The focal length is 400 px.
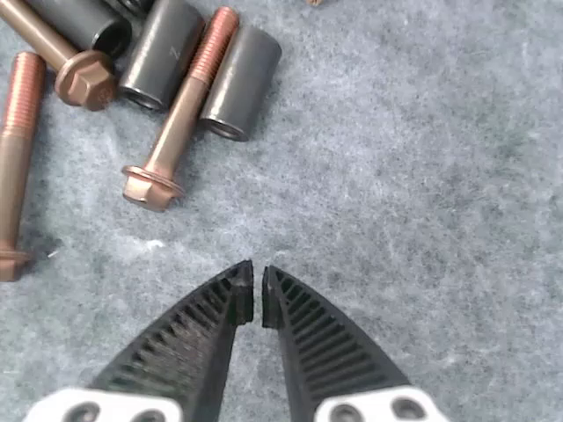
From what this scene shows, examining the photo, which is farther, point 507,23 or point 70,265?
point 507,23

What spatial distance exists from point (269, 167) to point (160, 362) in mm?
78

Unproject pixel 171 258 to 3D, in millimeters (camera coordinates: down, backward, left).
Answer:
(16, -136, 41)

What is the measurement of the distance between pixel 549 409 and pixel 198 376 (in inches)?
5.14

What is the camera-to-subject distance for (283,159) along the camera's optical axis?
14.4cm

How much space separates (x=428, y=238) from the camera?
0.473ft

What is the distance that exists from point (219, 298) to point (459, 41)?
0.131 m

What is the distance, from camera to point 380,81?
150 millimetres

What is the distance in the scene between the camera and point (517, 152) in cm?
15.0

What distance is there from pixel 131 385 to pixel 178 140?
0.258ft

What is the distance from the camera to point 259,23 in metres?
0.149

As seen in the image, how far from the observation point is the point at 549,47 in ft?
0.509

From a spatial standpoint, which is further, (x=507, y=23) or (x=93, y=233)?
(x=507, y=23)

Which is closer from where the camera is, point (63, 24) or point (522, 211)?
point (63, 24)

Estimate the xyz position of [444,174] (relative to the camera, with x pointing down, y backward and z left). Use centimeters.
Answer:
(-1.4, -14.8, -5.7)

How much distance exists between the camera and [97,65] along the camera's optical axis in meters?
0.126

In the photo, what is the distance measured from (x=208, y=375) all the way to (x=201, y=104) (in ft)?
0.290

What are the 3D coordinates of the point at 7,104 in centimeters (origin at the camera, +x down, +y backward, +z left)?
(-3.5, -12.9, 9.3)

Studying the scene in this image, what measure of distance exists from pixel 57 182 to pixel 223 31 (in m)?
0.077

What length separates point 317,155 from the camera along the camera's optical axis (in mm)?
145

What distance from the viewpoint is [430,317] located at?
0.461ft
